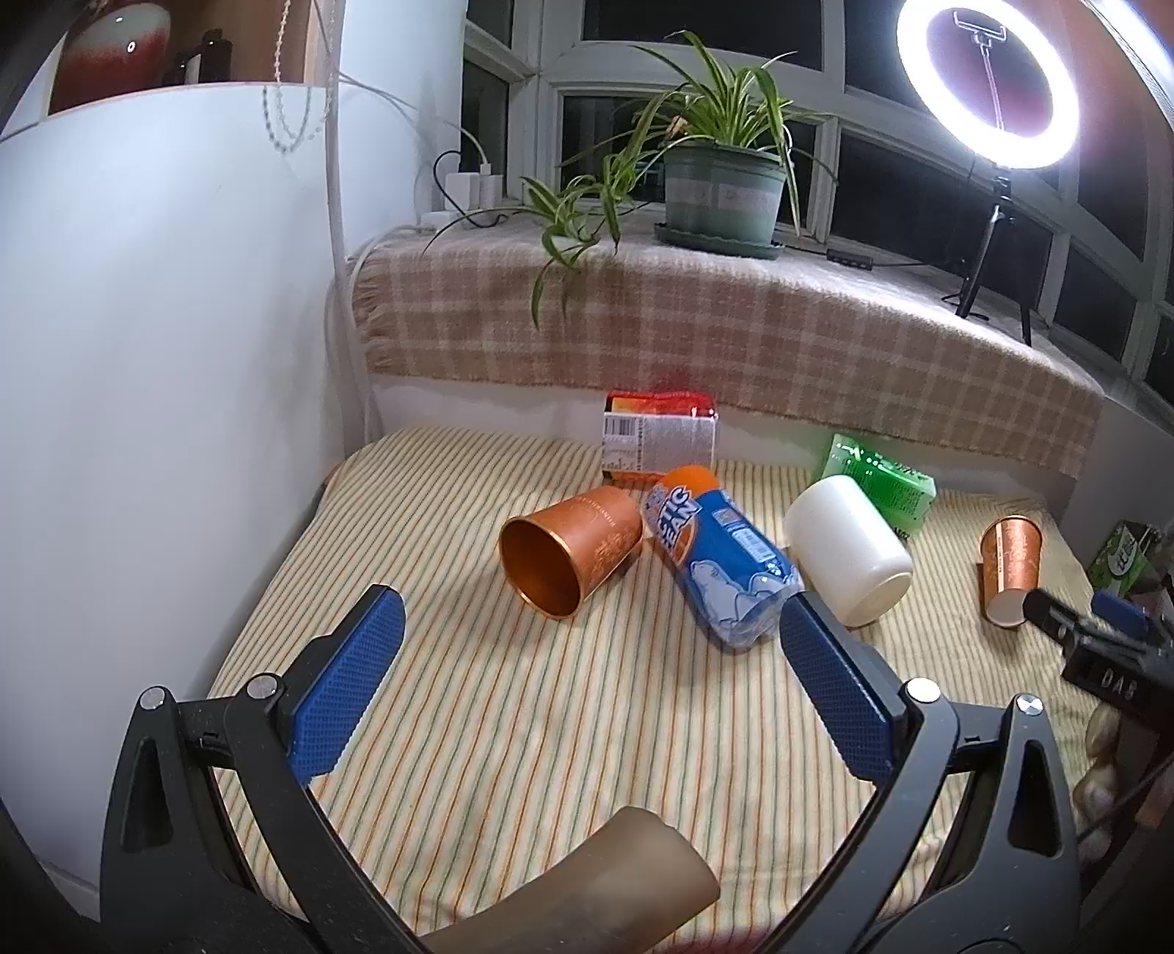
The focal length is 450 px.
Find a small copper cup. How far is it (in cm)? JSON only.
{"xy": [593, 531], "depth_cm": 28.2}
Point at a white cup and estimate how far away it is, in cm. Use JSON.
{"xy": [853, 561], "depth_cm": 25.9}
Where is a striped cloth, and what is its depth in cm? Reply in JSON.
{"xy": [511, 726], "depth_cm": 22.8}
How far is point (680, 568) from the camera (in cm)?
29.9
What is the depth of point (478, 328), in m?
0.409
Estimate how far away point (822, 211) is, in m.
0.886
